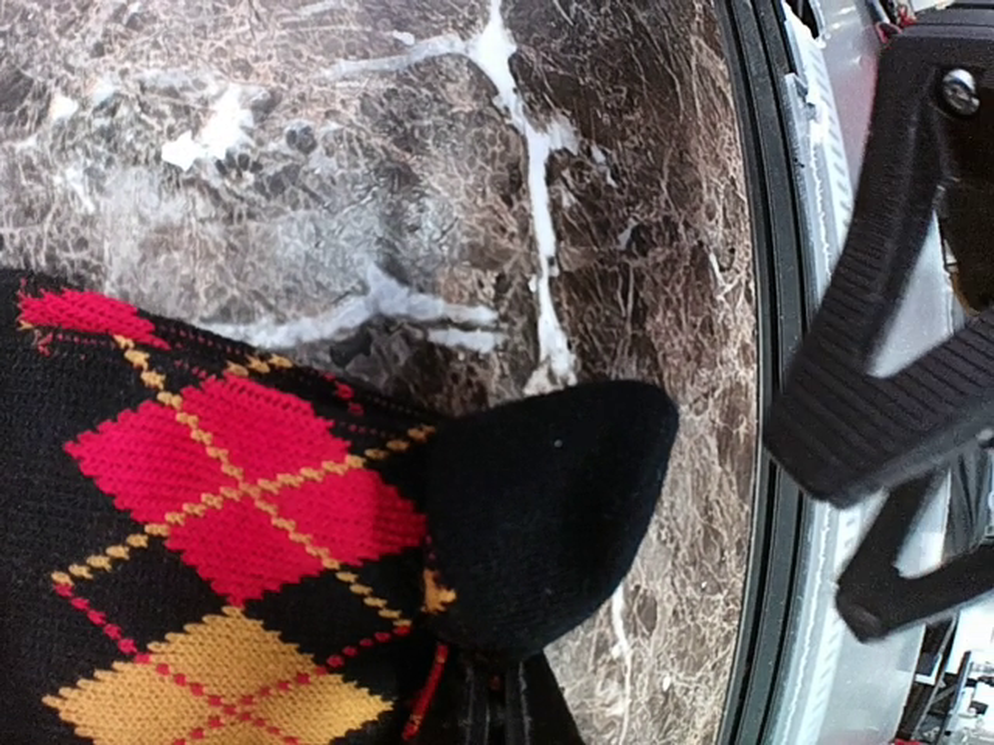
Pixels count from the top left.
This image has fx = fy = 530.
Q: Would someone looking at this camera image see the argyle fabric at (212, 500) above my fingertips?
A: yes
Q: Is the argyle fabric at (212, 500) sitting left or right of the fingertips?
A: left
